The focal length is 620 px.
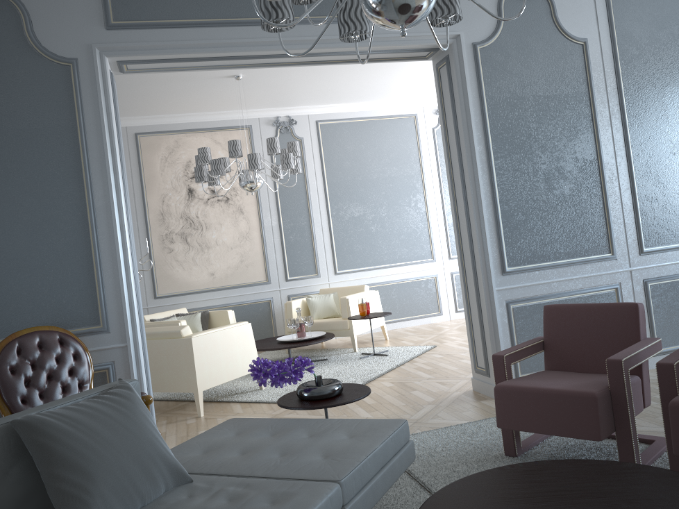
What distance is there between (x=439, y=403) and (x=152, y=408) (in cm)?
170

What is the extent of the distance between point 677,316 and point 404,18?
3.26 m

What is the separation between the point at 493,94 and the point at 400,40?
2.19 ft

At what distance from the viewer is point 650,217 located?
4063mm

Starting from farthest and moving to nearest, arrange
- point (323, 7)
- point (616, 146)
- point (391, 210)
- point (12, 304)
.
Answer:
point (391, 210) → point (616, 146) → point (323, 7) → point (12, 304)

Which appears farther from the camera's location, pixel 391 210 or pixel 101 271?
pixel 391 210

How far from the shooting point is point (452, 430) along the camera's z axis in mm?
3217

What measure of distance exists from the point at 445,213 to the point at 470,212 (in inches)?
152

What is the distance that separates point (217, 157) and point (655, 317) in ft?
15.6

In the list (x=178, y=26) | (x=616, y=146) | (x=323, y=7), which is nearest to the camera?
(x=178, y=26)

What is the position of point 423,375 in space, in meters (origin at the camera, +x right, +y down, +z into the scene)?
(0.63, 0.91, 4.69)

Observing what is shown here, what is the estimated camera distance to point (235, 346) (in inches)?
183

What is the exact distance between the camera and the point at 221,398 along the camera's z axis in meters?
4.71

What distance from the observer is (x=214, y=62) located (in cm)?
354

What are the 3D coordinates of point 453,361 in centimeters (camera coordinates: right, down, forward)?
(94, 88, 507)

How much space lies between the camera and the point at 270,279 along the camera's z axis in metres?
7.08

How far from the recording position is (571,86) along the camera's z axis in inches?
155

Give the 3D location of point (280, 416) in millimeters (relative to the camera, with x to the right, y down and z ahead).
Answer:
(-379, 1044, 3997)

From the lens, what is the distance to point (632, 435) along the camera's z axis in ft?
7.82

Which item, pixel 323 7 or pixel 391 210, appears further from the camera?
pixel 391 210

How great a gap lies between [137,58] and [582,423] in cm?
282

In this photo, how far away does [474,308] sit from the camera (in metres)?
3.91
